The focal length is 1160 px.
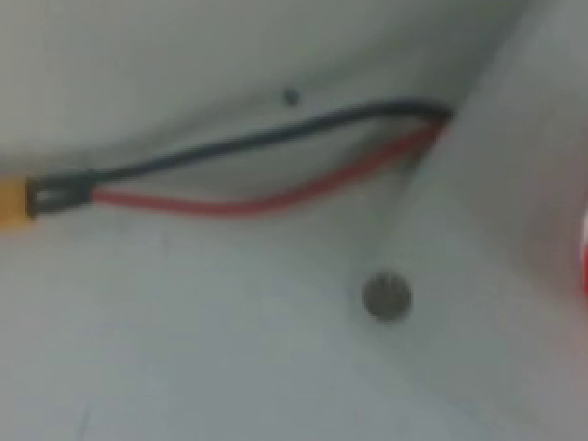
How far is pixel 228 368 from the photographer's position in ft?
0.826

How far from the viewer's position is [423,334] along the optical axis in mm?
178

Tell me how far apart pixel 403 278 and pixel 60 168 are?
0.343 feet

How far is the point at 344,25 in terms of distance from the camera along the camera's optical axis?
0.785ft

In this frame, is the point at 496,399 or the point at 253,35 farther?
the point at 253,35

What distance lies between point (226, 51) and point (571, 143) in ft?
0.313

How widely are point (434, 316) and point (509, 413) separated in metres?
0.019

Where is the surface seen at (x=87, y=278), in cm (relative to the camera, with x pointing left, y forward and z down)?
(4.5, 25.7, 1.3)

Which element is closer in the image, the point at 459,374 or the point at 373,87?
the point at 459,374

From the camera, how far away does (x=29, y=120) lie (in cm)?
25.6

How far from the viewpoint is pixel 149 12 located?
0.248 meters

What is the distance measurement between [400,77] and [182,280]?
0.063 meters

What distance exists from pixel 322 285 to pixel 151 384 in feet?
0.148

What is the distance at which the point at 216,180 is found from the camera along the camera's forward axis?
0.814 ft

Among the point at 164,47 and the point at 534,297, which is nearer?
the point at 534,297

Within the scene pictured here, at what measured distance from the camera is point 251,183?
0.246m

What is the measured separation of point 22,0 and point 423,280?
12.2cm

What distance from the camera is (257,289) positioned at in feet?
0.816

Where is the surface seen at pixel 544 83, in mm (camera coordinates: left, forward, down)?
(-36, 171, -20)

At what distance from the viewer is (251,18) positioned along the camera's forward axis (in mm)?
243

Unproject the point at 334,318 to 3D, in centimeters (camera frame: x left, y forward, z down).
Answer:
(-0.9, 24.5, 2.1)
